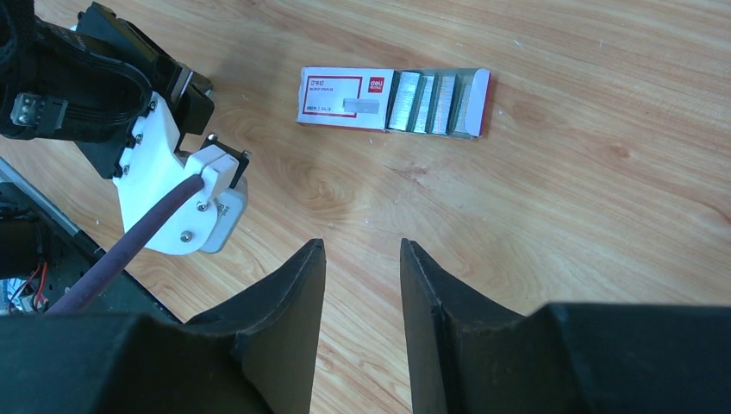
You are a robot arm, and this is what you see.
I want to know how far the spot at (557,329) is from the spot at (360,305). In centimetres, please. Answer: About 22.4 cm.
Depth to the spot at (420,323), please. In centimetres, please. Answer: Approximately 9.0 cm.
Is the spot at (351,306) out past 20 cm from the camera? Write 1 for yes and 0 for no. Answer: 1
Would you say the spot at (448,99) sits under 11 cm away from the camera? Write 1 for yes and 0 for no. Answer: 0
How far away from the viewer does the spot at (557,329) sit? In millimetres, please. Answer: That's 33 mm.
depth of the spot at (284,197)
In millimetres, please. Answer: It's about 277 mm away.
